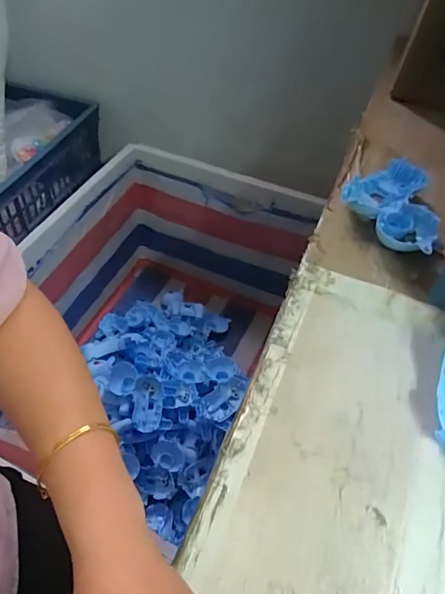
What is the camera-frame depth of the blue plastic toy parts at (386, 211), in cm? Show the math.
Edge pixels: (344, 183), (434, 251)
Physical span across the view ≈ 13.8 cm
Apparent span = √((434 - 344)² + (251 - 183)²) = 113 px
Focal length ≈ 430 px
Depth = focal length × physical span / apparent span = 430 × 13.8 / 113 = 52.5 cm
